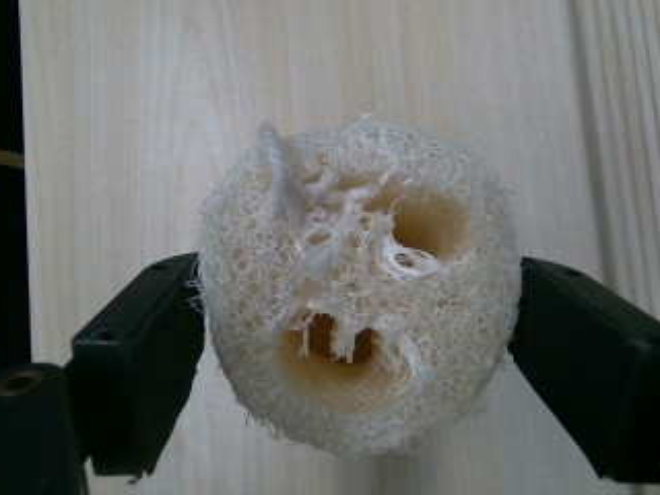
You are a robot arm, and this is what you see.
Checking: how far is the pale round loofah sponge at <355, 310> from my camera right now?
8.0 centimeters
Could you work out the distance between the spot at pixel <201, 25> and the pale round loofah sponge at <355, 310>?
14.2 centimeters
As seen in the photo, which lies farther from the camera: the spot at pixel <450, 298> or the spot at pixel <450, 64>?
The spot at pixel <450, 64>
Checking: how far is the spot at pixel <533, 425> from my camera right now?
15.3 centimeters
